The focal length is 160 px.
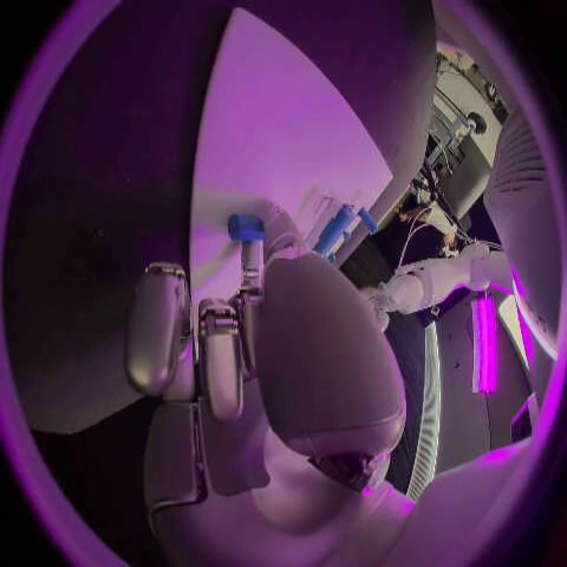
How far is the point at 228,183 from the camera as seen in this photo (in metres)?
0.084

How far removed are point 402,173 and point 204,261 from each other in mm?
481

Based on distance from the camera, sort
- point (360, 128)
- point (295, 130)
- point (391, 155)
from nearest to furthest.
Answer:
point (295, 130) < point (360, 128) < point (391, 155)

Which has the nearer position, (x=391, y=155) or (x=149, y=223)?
(x=149, y=223)

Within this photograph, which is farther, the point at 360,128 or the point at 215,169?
the point at 360,128

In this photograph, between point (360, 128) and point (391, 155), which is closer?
point (360, 128)

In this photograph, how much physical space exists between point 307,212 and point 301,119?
82 mm

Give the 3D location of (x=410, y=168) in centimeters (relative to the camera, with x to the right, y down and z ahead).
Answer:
(39.7, -27.7, 33.4)

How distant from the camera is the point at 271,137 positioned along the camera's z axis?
7.8 centimetres

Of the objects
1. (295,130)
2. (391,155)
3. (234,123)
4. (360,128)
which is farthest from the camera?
(391,155)

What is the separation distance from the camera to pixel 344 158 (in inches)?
5.17

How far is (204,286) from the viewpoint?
5.54 inches

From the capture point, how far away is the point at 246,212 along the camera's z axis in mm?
110

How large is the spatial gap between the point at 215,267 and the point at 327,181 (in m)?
0.127

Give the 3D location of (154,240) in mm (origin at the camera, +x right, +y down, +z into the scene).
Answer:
(-75, -20, 77)

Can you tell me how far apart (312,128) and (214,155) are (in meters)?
0.068

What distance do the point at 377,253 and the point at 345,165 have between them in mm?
2459

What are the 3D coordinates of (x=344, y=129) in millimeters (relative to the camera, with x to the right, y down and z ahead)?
(54, -101, 101)

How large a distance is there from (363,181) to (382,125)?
75mm

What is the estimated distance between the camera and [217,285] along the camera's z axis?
6.11 inches

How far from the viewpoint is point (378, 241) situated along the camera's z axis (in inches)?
84.10

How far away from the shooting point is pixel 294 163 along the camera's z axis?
0.103m

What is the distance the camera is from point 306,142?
94 millimetres
